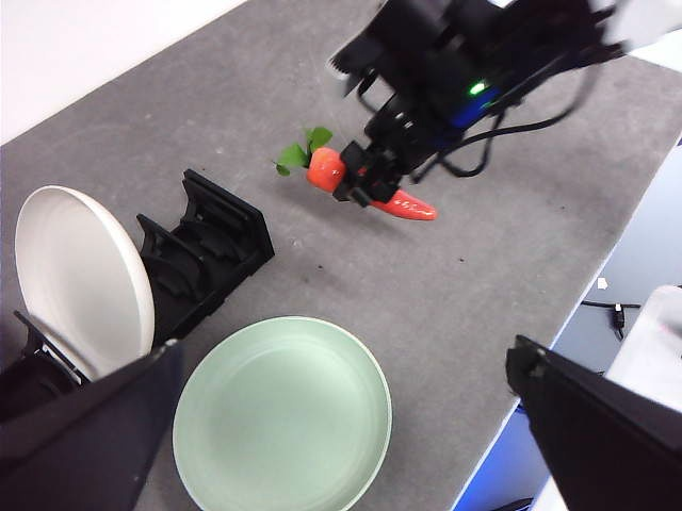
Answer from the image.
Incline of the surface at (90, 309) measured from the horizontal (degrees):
53°
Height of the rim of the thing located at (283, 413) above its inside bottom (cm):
2 cm
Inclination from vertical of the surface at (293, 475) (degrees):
88°
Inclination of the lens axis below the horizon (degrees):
55°
